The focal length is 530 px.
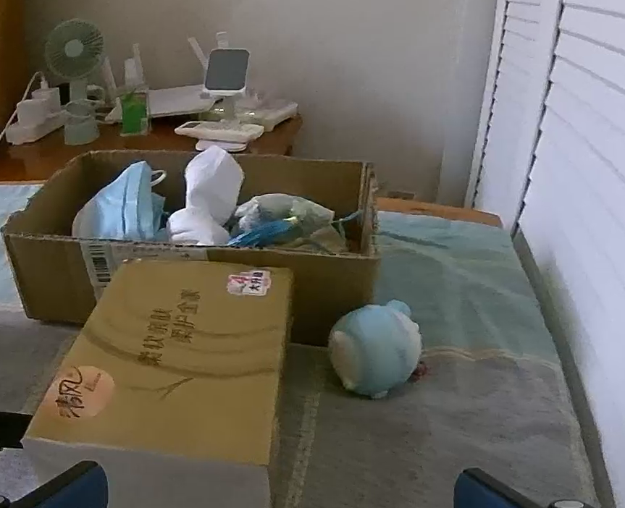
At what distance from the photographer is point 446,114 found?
979 millimetres

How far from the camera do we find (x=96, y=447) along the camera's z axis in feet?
0.563

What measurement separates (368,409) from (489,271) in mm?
190

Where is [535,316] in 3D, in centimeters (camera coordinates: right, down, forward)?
(15.8, 4.0, 35.8)

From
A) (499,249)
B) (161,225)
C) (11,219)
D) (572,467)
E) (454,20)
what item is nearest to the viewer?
(572,467)

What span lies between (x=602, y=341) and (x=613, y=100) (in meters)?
0.159

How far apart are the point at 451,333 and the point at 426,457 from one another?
0.342ft

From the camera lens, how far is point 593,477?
0.249 m

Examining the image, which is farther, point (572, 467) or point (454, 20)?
point (454, 20)

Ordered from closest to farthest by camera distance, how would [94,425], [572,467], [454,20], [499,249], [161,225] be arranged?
[94,425] → [572,467] → [161,225] → [499,249] → [454,20]

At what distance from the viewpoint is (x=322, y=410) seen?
0.881 ft

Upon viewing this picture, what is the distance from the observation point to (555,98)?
0.435 m

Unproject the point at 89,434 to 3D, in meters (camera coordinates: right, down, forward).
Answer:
(-0.081, 0.063, 0.176)

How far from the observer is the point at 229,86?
0.785 m

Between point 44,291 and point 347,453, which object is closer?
point 347,453

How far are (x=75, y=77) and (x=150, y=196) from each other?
0.584 meters

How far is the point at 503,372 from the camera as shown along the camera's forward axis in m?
0.296

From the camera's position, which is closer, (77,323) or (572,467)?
(572,467)

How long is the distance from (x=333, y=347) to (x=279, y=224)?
0.072 metres

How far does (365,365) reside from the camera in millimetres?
264

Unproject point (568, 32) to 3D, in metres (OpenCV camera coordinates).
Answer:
(0.220, -0.200, 0.403)

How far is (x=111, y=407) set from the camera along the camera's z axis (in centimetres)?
18.7

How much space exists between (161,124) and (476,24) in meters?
0.579
